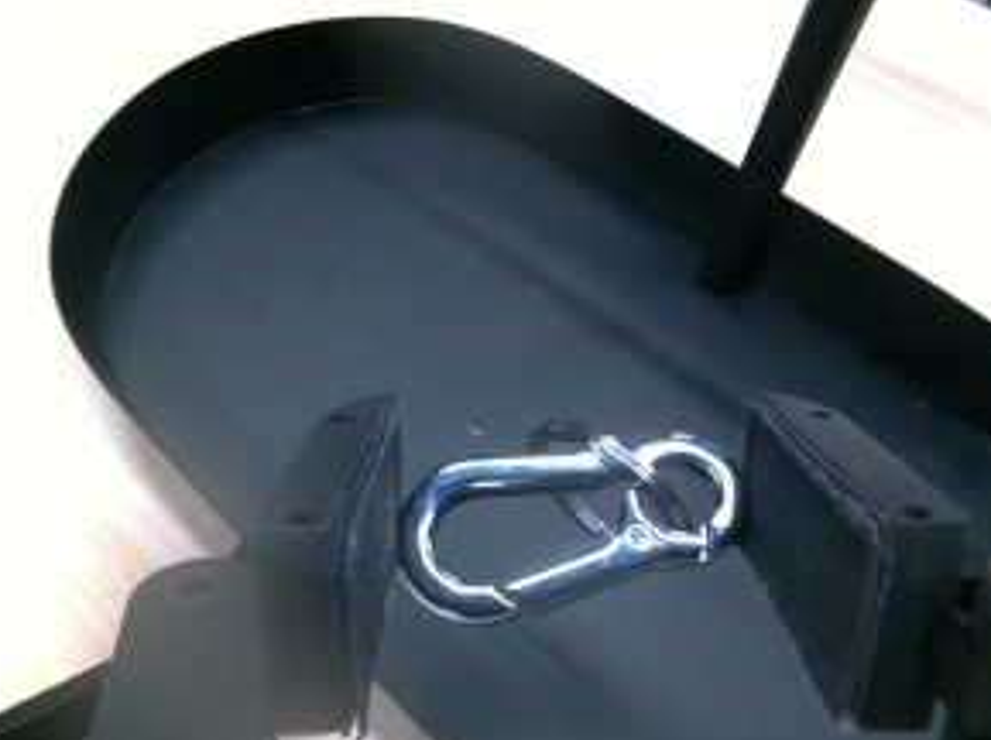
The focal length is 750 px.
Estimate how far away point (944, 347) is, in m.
0.188
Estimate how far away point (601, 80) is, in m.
0.266
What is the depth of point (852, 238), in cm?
18.8
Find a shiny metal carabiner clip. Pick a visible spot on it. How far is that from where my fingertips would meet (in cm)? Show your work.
Where the fingertips would meet: pixel (565, 450), depth ≈ 11.2 cm
Shiny metal carabiner clip: pixel (642, 549), depth ≈ 8.9 cm
Ahead = object depth − fingertip depth = 8.9 − 11.2 = -2.3 cm
Right of the fingertips ≈ 0.7 cm
Down from the fingertips ≈ 1.0 cm
Straight-line distance = √(ahead² + right² + down²) = √((-2.3)² + 0.7² + 1.0²) = 2.6 cm
